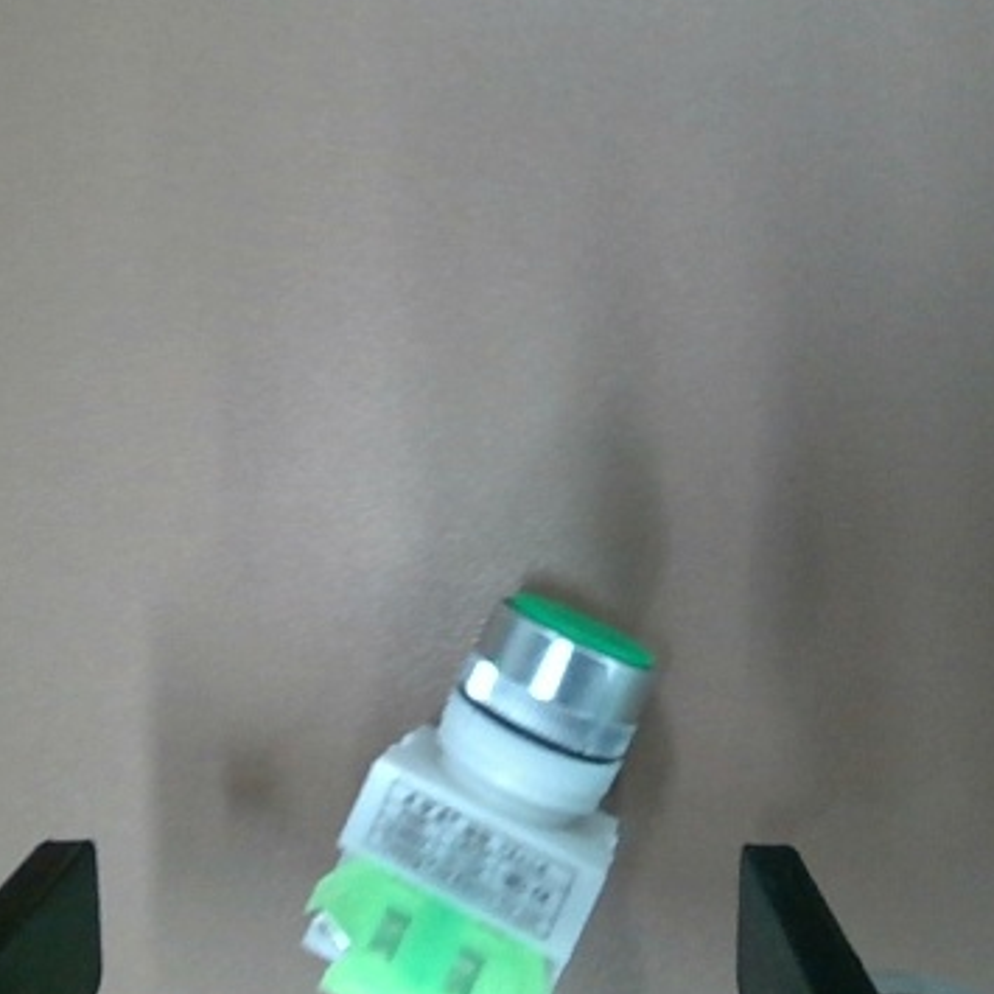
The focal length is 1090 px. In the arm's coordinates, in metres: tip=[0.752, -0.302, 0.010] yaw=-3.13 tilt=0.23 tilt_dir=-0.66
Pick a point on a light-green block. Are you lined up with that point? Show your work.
Light-green block: at (438, 959)
Where the gripper would land: (422, 870)
Gap right in the image ~ 0.005 m
Gap up in the image ~ -0.009 m
Image right, in the arm's axes = (cos(yaw), sin(yaw)) = (cos(-3.13), sin(-3.13)) = (-1.000, -0.012)
Image up, in the arm's axes = (-sin(yaw), cos(yaw)) = (0.012, -1.000)
Move = gap right * image right + gap up * image up = 0.005 * (-1.000, -0.012) + (-0.009) * (0.012, -1.000) = (-0.005, 0.009) m
New position = tip + move = (0.752, -0.302) + (-0.005, 0.009) = (0.747, -0.293) m
Distance to move = sqrt((-0.005)**2 + 0.009**2) = 0.010 m
Lined up (within 0.02 m)? 0.010 < 0.02, so yes
